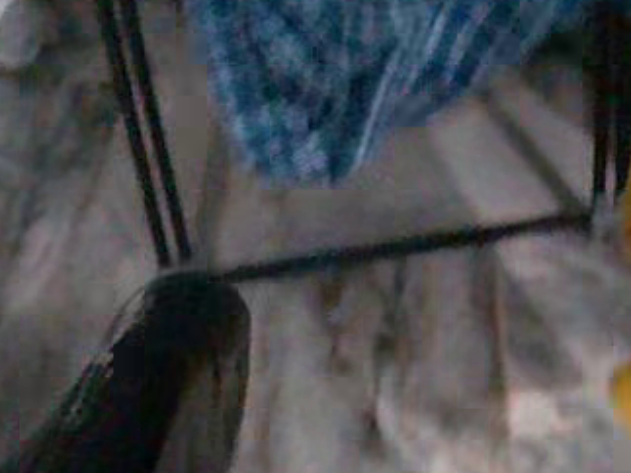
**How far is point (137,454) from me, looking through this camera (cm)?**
Somewhere near 6.3 cm.

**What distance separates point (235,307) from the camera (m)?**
Its depth is about 0.094 m.

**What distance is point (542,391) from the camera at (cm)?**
85.5 cm or so.

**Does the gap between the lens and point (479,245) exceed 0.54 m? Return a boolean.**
True

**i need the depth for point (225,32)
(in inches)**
13.9 in from the camera.

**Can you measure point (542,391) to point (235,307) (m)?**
Roughly 0.821 m in a straight line.

